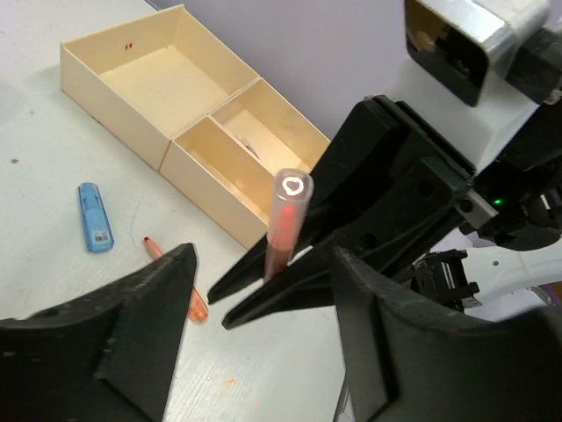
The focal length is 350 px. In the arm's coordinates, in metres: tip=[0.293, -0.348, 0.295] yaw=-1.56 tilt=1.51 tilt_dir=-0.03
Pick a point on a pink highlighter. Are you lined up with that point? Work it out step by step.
Pink highlighter: pixel (293, 185)
Where the gripper would land if lowered straight down: (262, 253)
Gap right in the picture ~ -0.011 m (as if seen from straight overhead; perspective puts the point's pixel right of the landing spot)
Gap up in the picture ~ 0.002 m
Picture right, in the arm's axes = (cos(yaw), sin(yaw)) = (cos(-1.56), sin(-1.56)) = (0.011, -1.000)
Picture up, in the arm's axes = (-sin(yaw), cos(yaw)) = (1.000, 0.011)
Move = gap right * picture right + gap up * picture up = -0.011 * (0.011, -1.000) + 0.002 * (1.000, 0.011) = (0.002, 0.011) m
Goal = tip + move = (0.293, -0.348) + (0.002, 0.011) = (0.295, -0.337) m
Distance to move = sqrt(0.002**2 + 0.011**2) = 0.011 m
Lined up (within 0.02 m)? 0.011 < 0.02, so yes
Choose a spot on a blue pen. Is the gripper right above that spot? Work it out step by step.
Blue pen: pixel (98, 235)
Where the gripper would land if lowered straight down: (262, 253)
Gap right in the picture ~ -0.074 m
Gap up in the picture ~ 0.123 m
Picture right, in the arm's axes = (cos(yaw), sin(yaw)) = (cos(-1.56), sin(-1.56)) = (0.011, -1.000)
Picture up, in the arm's axes = (-sin(yaw), cos(yaw)) = (1.000, 0.011)
Move = gap right * picture right + gap up * picture up = -0.074 * (0.011, -1.000) + 0.123 * (1.000, 0.011) = (0.122, 0.075) m
Goal = tip + move = (0.293, -0.348) + (0.122, 0.075) = (0.415, -0.273) m
Distance to move = sqrt(0.122**2 + 0.075**2) = 0.143 m
Lined up (within 0.02 m)? 0.143 >= 0.02, so no
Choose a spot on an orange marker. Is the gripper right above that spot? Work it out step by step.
Orange marker: pixel (198, 312)
Where the gripper would land if lowered straight down: (262, 253)
Gap right in the picture ~ 0.051 m (as if seen from straight overhead; perspective puts the point's pixel left of the landing spot)
Gap up in the picture ~ 0.061 m (as if seen from straight overhead; perspective puts the point's pixel below the landing spot)
Picture right, in the arm's axes = (cos(yaw), sin(yaw)) = (cos(-1.56), sin(-1.56)) = (0.011, -1.000)
Picture up, in the arm's axes = (-sin(yaw), cos(yaw)) = (1.000, 0.011)
Move = gap right * picture right + gap up * picture up = 0.051 * (0.011, -1.000) + 0.061 * (1.000, 0.011) = (0.062, -0.050) m
Goal = tip + move = (0.293, -0.348) + (0.062, -0.050) = (0.355, -0.398) m
Distance to move = sqrt(0.062**2 + (-0.050)**2) = 0.080 m
Lined up (within 0.02 m)? 0.080 >= 0.02, so no
